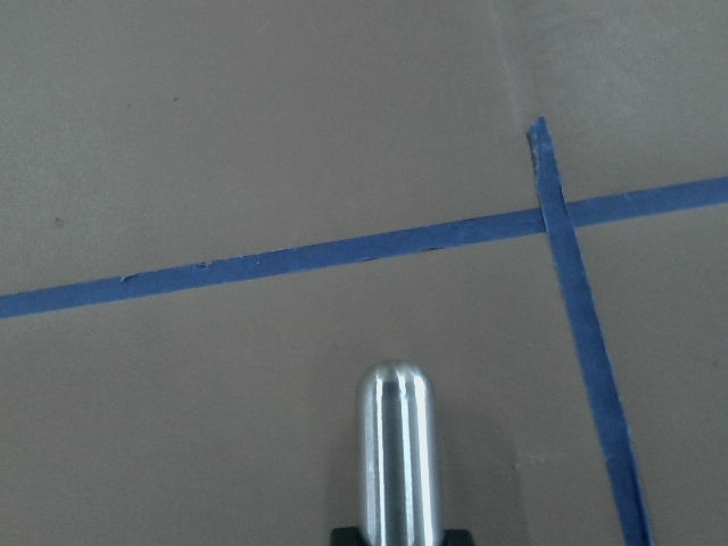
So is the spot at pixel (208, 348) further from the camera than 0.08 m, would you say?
yes
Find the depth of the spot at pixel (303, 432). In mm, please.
185 mm
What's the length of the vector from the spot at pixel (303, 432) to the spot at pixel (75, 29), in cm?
21.3 cm
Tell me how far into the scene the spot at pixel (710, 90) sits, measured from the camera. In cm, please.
20.1 cm
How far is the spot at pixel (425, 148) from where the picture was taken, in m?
0.208 m
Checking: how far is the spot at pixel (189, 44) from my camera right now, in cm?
23.5 cm
